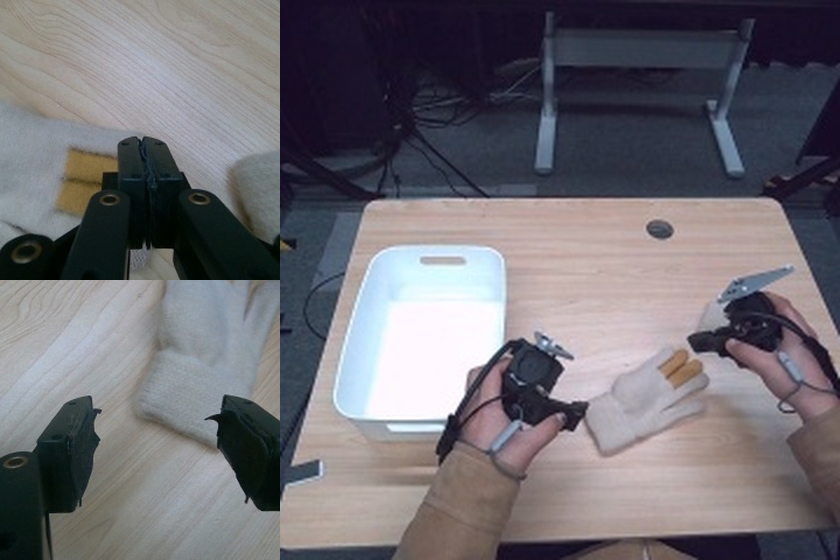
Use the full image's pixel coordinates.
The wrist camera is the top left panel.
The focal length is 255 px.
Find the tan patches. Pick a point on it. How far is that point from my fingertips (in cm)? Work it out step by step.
Where the fingertips would meet: at (138, 154), depth ≈ 11.2 cm
Tan patches: at (83, 177), depth ≈ 15.5 cm
Ahead = object depth - fingertip depth = 15.5 - 11.2 = 4.3 cm
Right of the fingertips ≈ -3.0 cm
Down from the fingertips ≈ 1.7 cm
Total distance = √(ahead² + right² + down²) = √(4.3² + (-3.0)² + 1.7²) = 5.5 cm
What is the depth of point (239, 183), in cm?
14.9
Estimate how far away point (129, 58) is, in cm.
19.4
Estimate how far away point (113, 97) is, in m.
0.183
